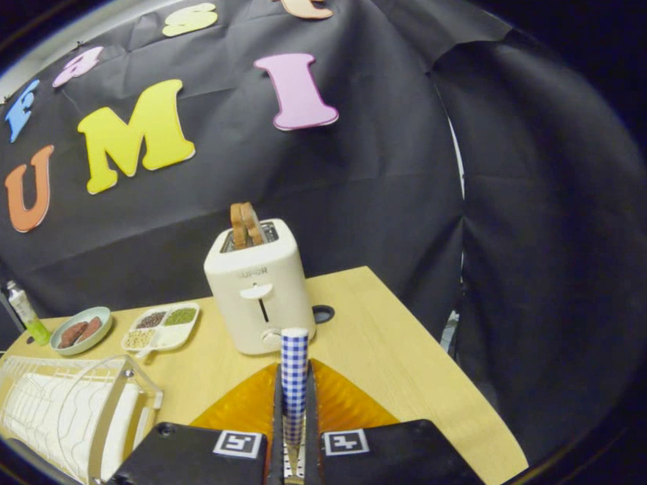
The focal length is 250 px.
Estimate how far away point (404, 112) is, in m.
0.504
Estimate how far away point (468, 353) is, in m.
0.687
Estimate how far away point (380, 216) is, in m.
0.614
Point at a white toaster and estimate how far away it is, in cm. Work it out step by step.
Location: (254, 275)
Endpoints: (216, 299), (303, 277)
Apparent size = √((303 − 216)² + (299 − 277)²) = 90 px
Real size ≈ 11.4 cm
Depth = focal length × real size / apparent size = 250 × 11.4 / 90 = 31.7 cm
